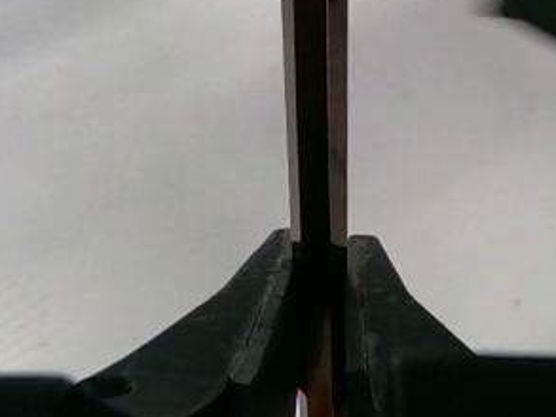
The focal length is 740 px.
In this image, the depth of the spot at (494, 131) is roughly 0.333 m.
Along the camera's viewing axis, the spot at (253, 203) is 0.279 m out.
The segment joining the spot at (253, 203) and the spot at (405, 80) has a length of 0.083 m.
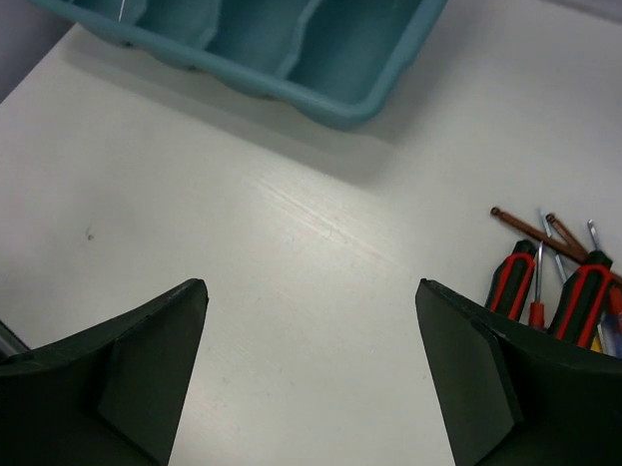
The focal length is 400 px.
In this image, the depth of the spot at (586, 262) is roughly 0.361 m.
Along the camera's viewing axis, the spot at (356, 323) is 0.397 m out.
The segment joining the spot at (443, 394) and the spot at (356, 323) has a length of 0.282 m.
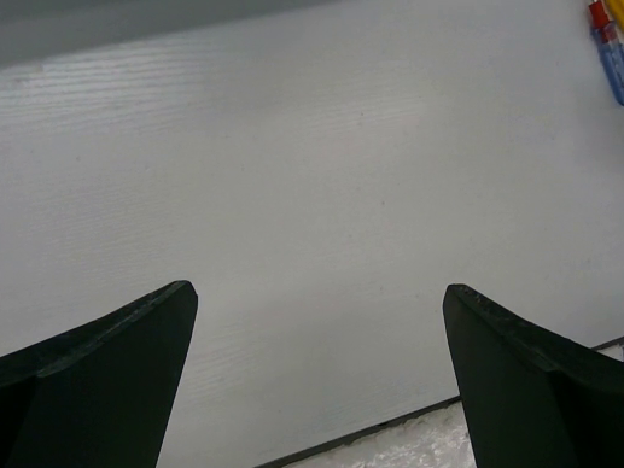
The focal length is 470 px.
In this image, the depth of the spot at (6, 229) is roughly 0.326 m.
Along the camera's viewing axis, the spot at (178, 343) is 0.138 m out.
The segment joining the spot at (484, 217) and the spot at (537, 188) has a length of 0.063 m.
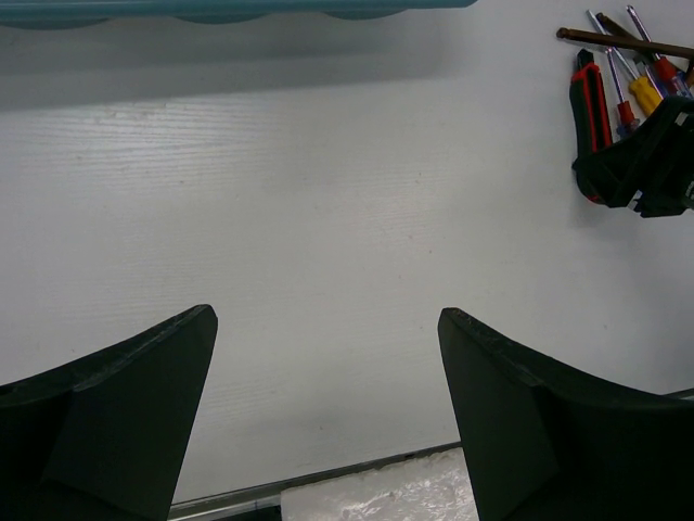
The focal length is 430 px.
In this image, the depth of the spot at (64, 76) is roughly 0.319 m.
Along the camera's viewing axis, the spot at (335, 123) is 0.376 m out.
The segment joining the spot at (64, 76) and the spot at (492, 197) has a length of 0.383 m.
